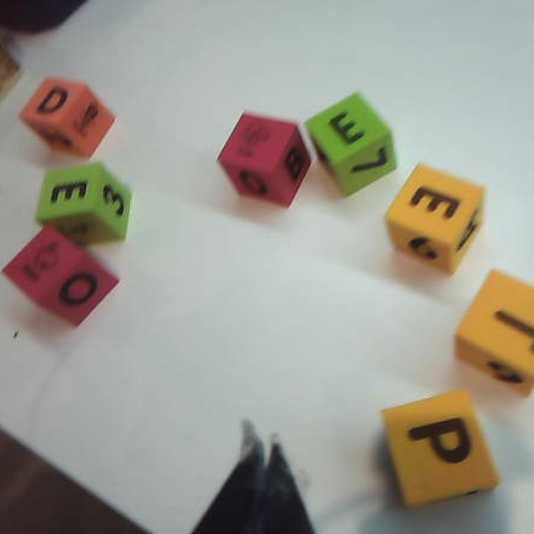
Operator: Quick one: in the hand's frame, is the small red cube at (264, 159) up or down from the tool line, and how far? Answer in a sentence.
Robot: Shift 7.8 cm down.
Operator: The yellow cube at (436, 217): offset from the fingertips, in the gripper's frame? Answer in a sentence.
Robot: You'd move 8.4 cm right, 9.0 cm down and 25.5 cm forward.
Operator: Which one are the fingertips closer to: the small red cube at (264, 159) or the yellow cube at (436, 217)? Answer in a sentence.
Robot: Closer one's the yellow cube.
